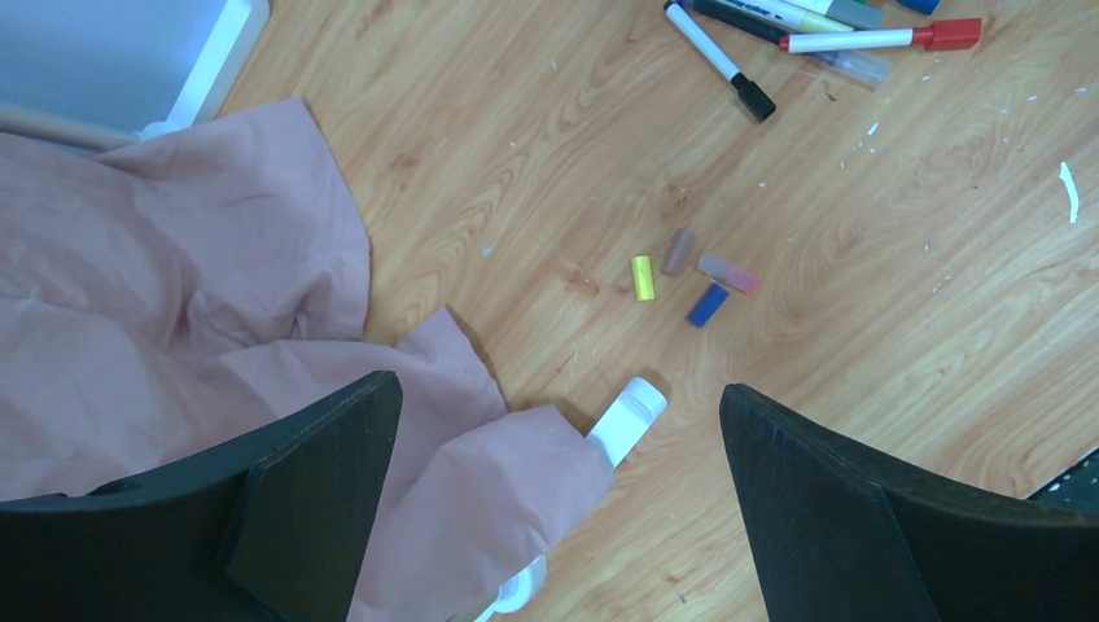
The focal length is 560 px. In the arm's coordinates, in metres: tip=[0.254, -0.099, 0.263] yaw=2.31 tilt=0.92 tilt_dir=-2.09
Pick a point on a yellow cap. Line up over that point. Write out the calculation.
Yellow cap: pixel (643, 266)
Spot straight below the gripper: (696, 342)
Gap right in the picture ~ -0.036 m
Gap up in the picture ~ 0.051 m
Picture right, in the arm's axes = (cos(yaw), sin(yaw)) = (cos(2.31), sin(2.31)) = (-0.674, 0.739)
Picture up, in the arm's axes = (-sin(yaw), cos(yaw)) = (-0.739, -0.674)
Move = gap right * picture right + gap up * picture up = -0.036 * (-0.674, 0.739) + 0.051 * (-0.739, -0.674) = (-0.013, -0.061) m
New position = tip + move = (0.254, -0.099) + (-0.013, -0.061) = (0.241, -0.160) m
Length of the move = sqrt((-0.013)**2 + (-0.061)**2) = 0.062 m
Lined up before the move (within 0.02 m)? 0.062 >= 0.02, so no
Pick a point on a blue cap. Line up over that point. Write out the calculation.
Blue cap: pixel (712, 301)
Spot straight below the gripper: (696, 342)
Gap right in the picture ~ 0.010 m
Gap up in the picture ~ 0.027 m
Picture right, in the arm's axes = (cos(yaw), sin(yaw)) = (cos(2.31), sin(2.31)) = (-0.674, 0.739)
Picture up, in the arm's axes = (-sin(yaw), cos(yaw)) = (-0.739, -0.674)
Move = gap right * picture right + gap up * picture up = 0.010 * (-0.674, 0.739) + 0.027 * (-0.739, -0.674) = (-0.027, -0.011) m
New position = tip + move = (0.254, -0.099) + (-0.027, -0.011) = (0.227, -0.110) m
Length of the move = sqrt((-0.027)**2 + (-0.011)**2) = 0.029 m
Lined up before the move (within 0.02 m)? 0.029 >= 0.02, so no
